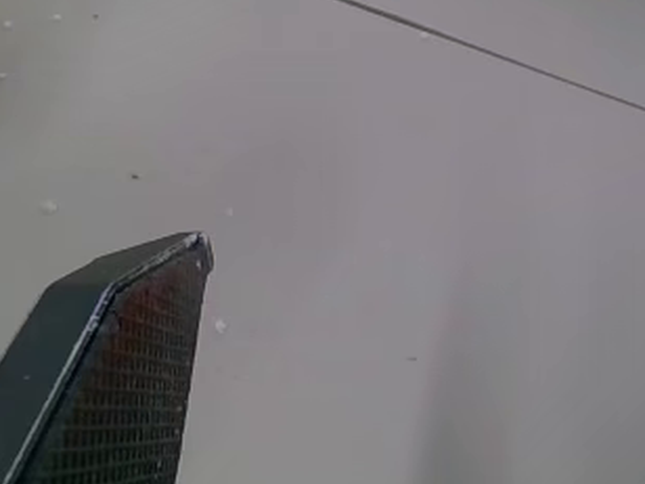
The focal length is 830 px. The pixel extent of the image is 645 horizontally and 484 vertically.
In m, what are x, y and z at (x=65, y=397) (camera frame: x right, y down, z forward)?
(-0.020, 0.012, 0.066)

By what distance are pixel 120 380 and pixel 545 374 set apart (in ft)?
0.52

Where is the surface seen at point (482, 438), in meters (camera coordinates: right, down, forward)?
(0.039, 0.047, 0.197)

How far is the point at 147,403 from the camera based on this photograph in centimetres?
8.1

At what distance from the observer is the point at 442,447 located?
0.20 metres

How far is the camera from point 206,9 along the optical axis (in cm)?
28.5

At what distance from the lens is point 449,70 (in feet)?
0.95

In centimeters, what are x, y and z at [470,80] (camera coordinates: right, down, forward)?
(5.2, -5.7, 28.8)

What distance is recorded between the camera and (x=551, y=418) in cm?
20.3

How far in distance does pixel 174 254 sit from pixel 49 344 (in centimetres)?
2.4

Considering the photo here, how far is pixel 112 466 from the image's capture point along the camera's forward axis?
2.83 inches

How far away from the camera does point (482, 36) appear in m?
0.31

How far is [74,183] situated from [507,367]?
0.410ft

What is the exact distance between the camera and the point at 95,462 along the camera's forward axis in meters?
0.07

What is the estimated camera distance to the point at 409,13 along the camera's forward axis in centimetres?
30.6
